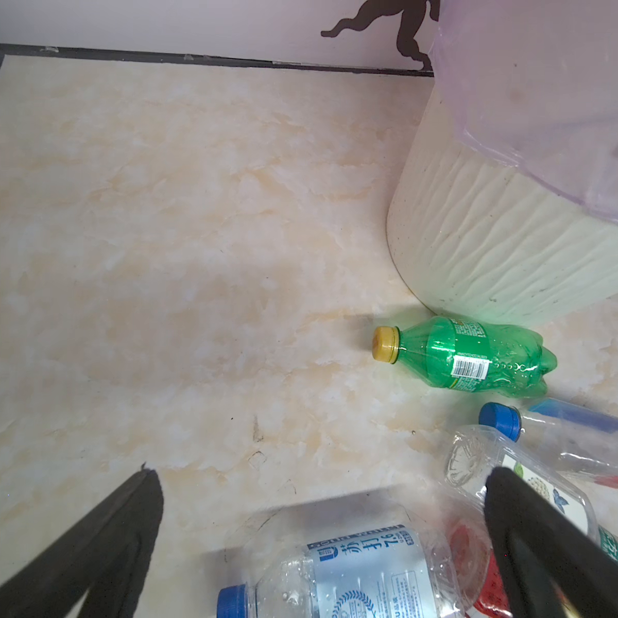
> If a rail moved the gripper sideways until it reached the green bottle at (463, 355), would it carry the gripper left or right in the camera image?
right
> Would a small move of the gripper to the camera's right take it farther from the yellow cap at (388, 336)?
no
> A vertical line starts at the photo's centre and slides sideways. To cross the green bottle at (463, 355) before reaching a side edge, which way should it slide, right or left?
right
